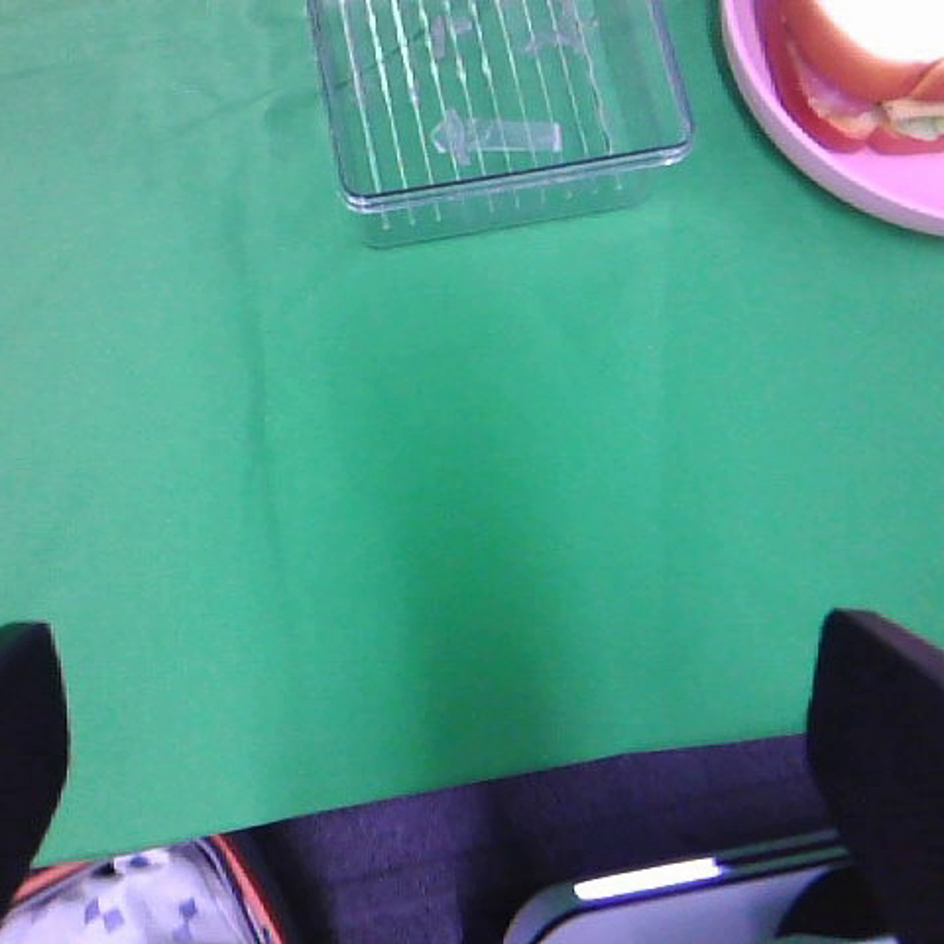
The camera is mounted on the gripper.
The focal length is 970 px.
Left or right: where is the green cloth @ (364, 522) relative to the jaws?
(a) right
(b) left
b
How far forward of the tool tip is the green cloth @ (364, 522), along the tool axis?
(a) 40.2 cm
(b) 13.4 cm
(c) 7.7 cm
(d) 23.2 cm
d
